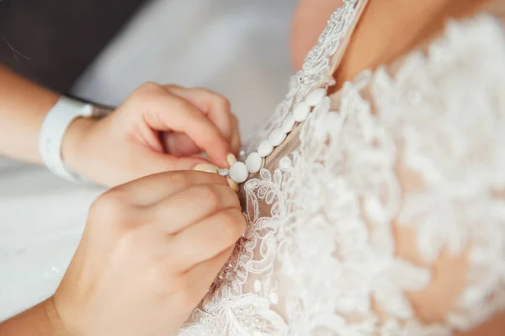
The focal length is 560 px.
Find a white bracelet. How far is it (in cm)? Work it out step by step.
Position in the image: (57, 135)
Endpoints: (53, 173), (67, 97)
Size in pixels = √((67 - 53)² + (173 - 97)²) = 77 px
Actual size ≈ 5.5 cm
Distance = focal length × actual size / size in pixels = 560 × 5.5 / 77 = 40.0 cm
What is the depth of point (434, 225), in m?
0.220
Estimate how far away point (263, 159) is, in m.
0.306
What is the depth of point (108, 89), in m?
0.539
